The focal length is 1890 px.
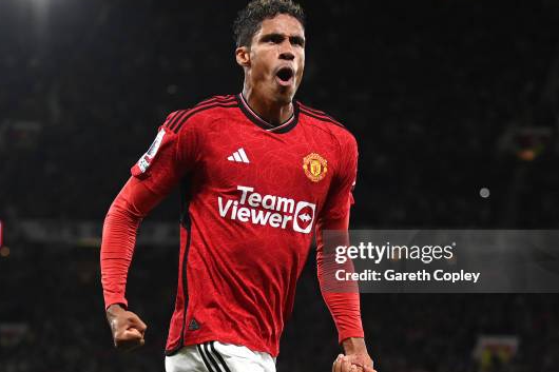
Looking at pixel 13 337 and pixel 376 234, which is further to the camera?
pixel 13 337

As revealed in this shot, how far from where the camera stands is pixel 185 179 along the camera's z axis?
7.12 m

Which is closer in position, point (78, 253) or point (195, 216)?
point (195, 216)

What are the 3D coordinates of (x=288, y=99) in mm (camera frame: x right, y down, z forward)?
(33, -322, 7052)

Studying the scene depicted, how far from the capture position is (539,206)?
126 ft

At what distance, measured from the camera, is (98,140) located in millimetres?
41628

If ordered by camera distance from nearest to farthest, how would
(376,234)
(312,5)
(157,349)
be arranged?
(376,234) → (157,349) → (312,5)

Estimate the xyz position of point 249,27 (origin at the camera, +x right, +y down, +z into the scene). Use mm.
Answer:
(-115, -607, 7262)

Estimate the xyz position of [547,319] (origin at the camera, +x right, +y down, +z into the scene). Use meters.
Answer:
(4.93, 2.46, 34.82)

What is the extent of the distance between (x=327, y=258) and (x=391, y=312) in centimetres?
2925

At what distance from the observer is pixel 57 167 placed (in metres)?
41.3

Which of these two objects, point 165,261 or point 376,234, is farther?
point 165,261

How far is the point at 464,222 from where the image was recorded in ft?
126

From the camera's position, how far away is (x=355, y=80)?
43.7 meters

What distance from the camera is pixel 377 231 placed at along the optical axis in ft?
35.4

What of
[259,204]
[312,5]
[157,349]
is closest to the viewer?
[259,204]

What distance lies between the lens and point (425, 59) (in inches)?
1732

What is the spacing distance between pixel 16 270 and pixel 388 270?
95.7 feet

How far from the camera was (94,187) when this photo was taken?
133 ft

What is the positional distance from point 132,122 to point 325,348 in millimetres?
9059

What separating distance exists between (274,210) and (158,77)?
122 ft

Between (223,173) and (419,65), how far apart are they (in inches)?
1460

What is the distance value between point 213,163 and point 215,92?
35182 millimetres
